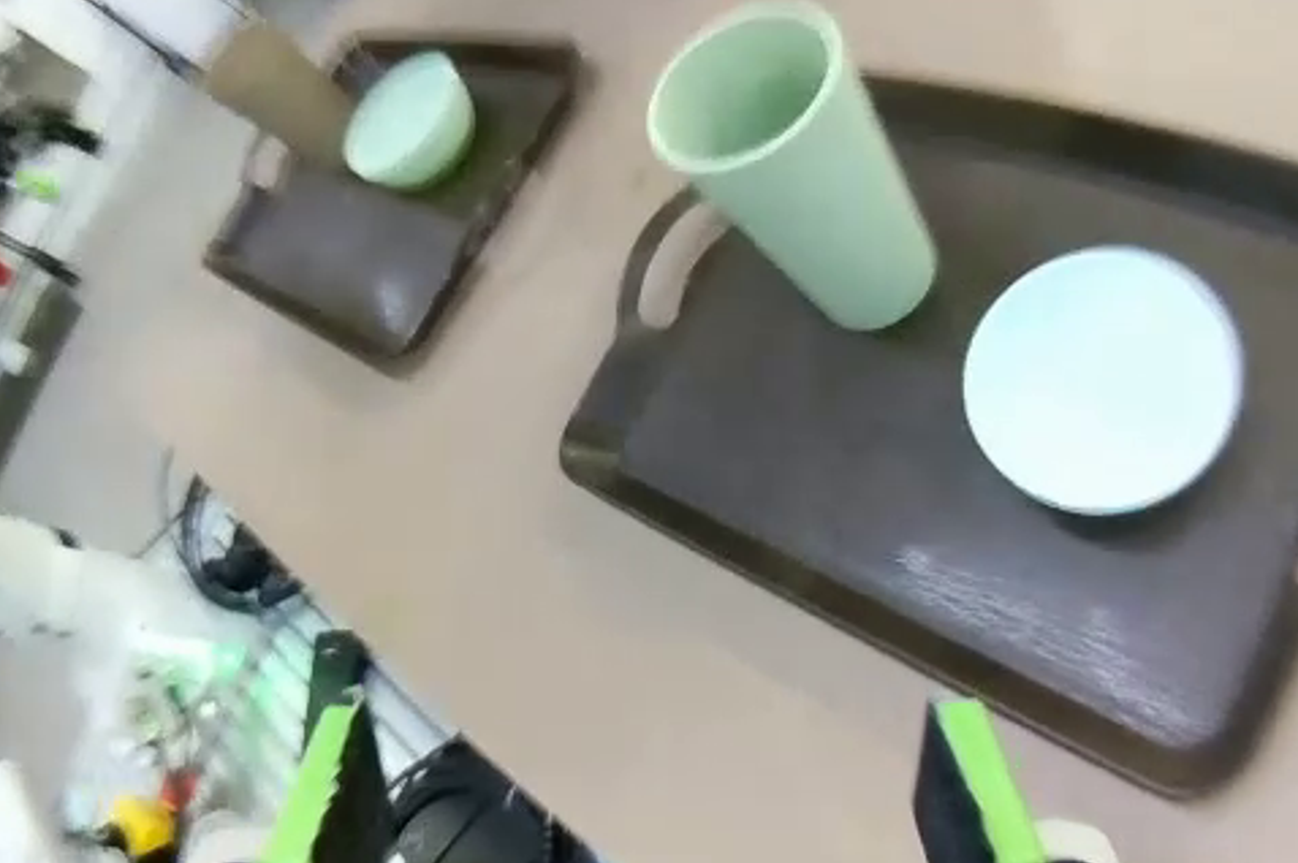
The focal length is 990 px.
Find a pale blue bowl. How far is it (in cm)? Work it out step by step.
Pixel: (411, 128)
Opposite edges: (363, 177), (461, 79)
Size in pixels = sqrt((461 - 363)^2 + (177 - 79)^2) = 139 px
Real size: about 10.7 cm
Distance from the camera = focal length * real size / size in pixels = 990 * 10.7 / 139 = 76.2 cm
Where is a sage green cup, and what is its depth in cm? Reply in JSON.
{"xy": [845, 232], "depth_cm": 41.5}
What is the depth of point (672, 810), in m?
0.46
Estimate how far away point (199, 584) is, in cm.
92.2
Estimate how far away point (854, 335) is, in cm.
50.0
